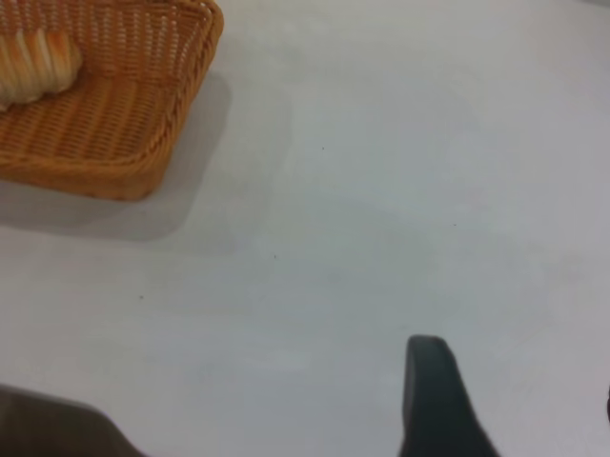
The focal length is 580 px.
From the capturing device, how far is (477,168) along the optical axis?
540 mm

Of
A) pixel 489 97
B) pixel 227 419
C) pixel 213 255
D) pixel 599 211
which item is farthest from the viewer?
pixel 489 97

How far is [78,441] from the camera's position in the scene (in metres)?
0.40

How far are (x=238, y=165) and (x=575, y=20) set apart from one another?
16.89 inches

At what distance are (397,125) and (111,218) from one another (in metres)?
0.28

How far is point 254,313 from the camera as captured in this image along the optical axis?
0.45 meters

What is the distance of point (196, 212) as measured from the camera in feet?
1.62

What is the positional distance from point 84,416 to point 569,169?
46.4cm

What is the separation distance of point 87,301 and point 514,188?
0.38 meters

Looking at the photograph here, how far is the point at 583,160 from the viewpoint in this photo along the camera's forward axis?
1.818ft

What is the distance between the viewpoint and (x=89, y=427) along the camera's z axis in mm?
402

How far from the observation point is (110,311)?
0.45 m

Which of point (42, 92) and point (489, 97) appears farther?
point (489, 97)

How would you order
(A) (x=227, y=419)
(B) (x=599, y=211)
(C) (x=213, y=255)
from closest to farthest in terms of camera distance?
(A) (x=227, y=419) < (C) (x=213, y=255) < (B) (x=599, y=211)

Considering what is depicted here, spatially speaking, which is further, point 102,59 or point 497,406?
point 102,59

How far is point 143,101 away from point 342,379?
1.012 feet

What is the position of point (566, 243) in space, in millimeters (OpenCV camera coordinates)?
(230, 9, 504)

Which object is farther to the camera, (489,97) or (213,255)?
(489,97)

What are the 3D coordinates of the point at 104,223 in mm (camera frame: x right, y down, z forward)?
(-162, -8, 484)

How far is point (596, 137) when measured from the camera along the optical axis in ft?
1.87

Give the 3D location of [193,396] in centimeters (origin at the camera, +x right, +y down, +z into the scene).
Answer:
(-7.6, 11.7, 41.6)

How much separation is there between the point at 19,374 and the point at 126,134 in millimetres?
217

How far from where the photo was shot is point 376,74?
595 mm
